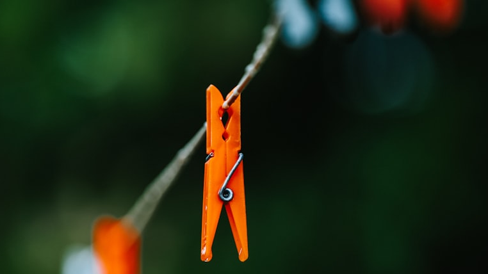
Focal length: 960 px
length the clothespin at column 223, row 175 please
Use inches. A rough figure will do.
~3 in

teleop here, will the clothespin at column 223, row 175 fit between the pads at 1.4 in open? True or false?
true

